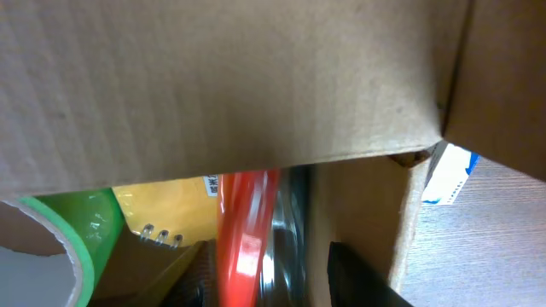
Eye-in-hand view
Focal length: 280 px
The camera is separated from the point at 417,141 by 6.2cm.
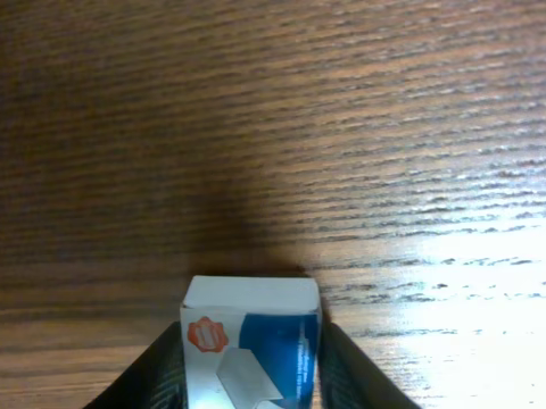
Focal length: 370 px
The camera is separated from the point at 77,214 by 8.9cm.
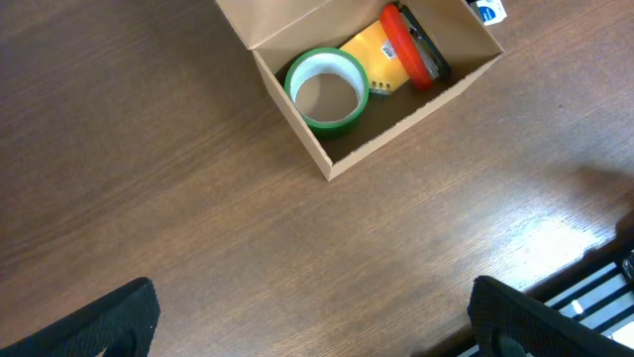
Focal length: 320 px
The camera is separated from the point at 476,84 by 38.9cm.
